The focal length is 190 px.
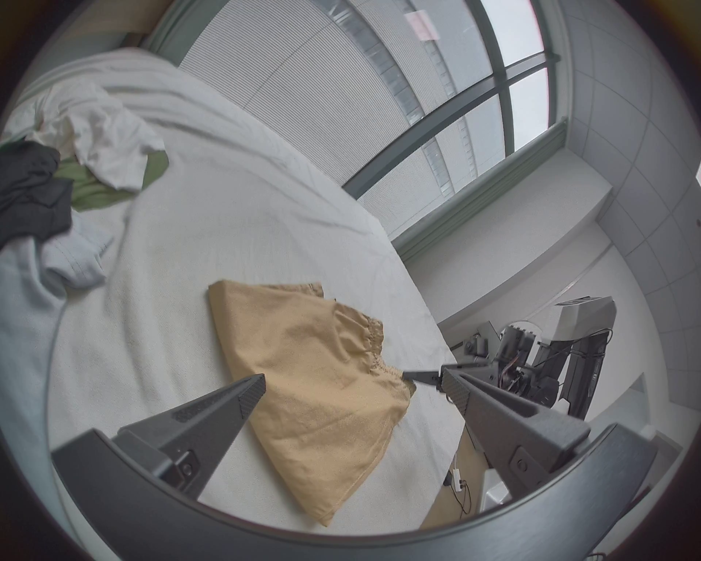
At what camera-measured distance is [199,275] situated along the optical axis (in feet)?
0.59

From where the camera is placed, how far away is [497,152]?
1331 mm

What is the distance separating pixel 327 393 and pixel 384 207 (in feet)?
5.21

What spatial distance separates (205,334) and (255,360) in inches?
2.33

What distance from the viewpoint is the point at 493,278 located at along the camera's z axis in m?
1.58

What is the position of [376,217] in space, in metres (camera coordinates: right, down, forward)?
(0.242, -0.558, 1.619)

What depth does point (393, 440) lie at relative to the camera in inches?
10.00

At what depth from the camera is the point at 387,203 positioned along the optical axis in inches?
60.23

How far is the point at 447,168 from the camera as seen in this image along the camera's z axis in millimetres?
1358

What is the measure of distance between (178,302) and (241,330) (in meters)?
0.07

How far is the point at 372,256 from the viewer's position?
0.75 meters

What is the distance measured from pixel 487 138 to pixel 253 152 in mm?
1905

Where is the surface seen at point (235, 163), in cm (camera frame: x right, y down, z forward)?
(-25.8, -26.5, 34.6)

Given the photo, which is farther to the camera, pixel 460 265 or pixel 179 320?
pixel 460 265

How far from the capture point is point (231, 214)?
0.883ft

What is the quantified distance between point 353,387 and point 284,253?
0.812 feet

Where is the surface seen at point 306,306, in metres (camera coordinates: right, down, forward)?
(-0.058, 0.035, 0.253)

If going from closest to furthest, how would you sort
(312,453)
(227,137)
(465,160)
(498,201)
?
1. (312,453)
2. (227,137)
3. (465,160)
4. (498,201)

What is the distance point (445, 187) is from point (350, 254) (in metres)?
1.52

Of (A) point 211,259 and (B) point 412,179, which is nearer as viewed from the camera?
(A) point 211,259

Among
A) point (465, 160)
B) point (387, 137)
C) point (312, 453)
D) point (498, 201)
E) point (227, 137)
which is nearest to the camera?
point (312, 453)

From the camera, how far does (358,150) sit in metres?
1.16
